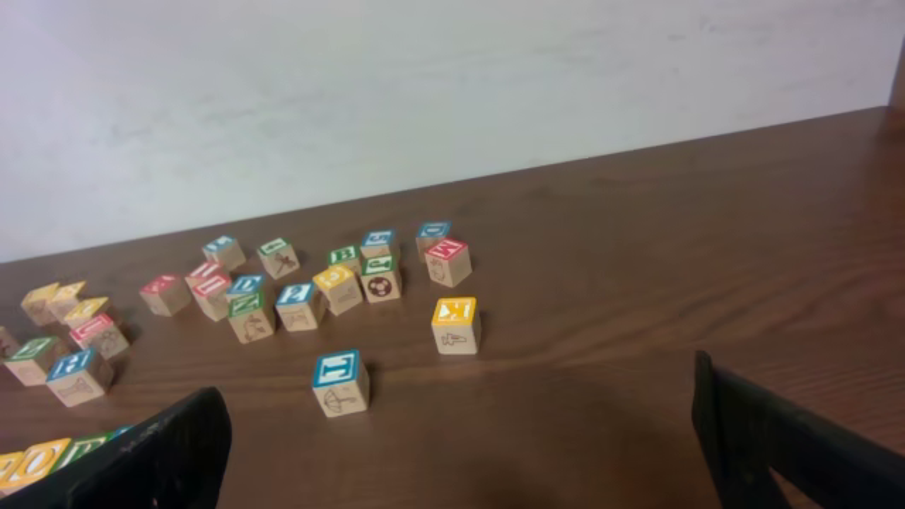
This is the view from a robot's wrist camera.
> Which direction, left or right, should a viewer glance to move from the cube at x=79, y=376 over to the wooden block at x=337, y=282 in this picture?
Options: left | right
right
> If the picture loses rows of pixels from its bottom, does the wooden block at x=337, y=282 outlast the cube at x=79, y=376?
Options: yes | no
yes
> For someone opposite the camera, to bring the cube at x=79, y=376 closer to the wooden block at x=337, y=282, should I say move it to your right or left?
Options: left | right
left
